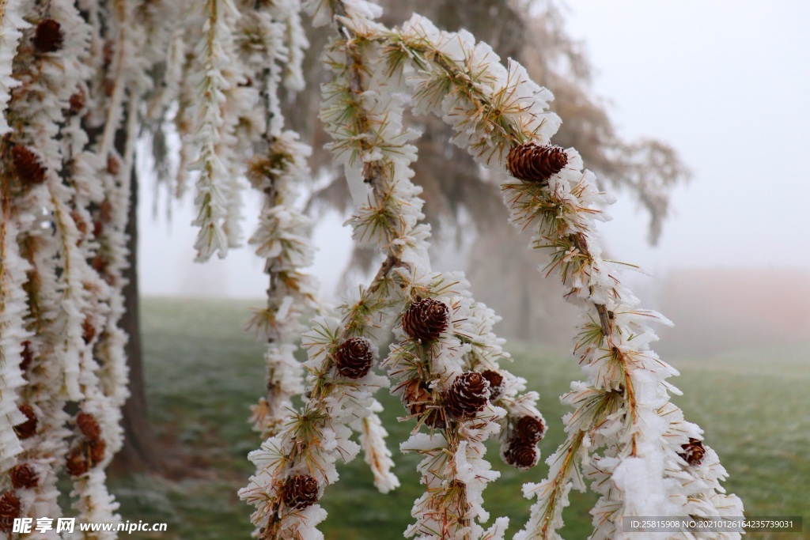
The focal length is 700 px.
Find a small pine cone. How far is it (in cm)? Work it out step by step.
Position in the image: (535, 162)
Edges: (506, 164), (567, 160)
Apparent size = sqrt((567 - 506)**2 + (164 - 160)**2) = 61 px
Actual size ~ 2.9 cm
Distance from the camera = focal length * actual size / apparent size = 700 * 2.9 / 61 = 33.3 cm
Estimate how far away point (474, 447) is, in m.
0.33
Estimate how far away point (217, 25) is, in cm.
41.1
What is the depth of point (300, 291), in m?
0.42
